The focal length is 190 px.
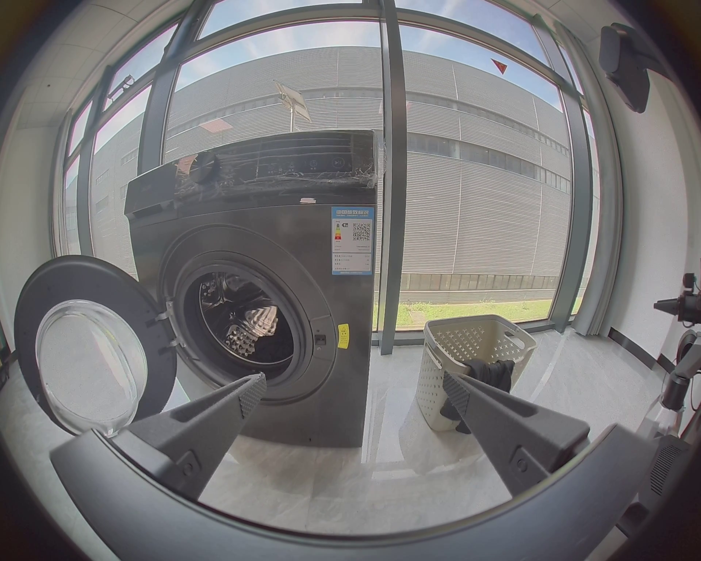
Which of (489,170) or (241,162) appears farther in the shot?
(489,170)

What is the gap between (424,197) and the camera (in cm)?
86.0

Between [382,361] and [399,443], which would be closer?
[399,443]

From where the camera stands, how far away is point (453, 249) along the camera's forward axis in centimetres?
95.0

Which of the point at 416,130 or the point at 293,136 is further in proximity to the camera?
the point at 416,130

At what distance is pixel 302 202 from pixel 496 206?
1118 mm

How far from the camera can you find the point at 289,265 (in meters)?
0.318

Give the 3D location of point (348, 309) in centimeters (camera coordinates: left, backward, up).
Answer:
(0.3, -33.8, -5.2)

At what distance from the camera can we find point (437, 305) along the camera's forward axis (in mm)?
1067

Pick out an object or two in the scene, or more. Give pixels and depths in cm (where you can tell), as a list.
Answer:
- laundry basket (475, 344): 70.9 cm
- dark garment (489, 372): 41.3 cm
- drum (241, 321)
- washing machine (293, 293): 34.1 cm

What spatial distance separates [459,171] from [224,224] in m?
1.049

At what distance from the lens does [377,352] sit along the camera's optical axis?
102.2 centimetres

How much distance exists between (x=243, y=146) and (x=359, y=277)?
303 millimetres

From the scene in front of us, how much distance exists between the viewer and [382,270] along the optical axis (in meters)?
0.932

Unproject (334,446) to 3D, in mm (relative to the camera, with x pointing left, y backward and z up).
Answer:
(51, -498, -546)

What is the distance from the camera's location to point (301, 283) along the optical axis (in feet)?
1.080

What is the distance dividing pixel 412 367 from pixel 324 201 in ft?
2.994

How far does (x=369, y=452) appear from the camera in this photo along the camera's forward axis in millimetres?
494
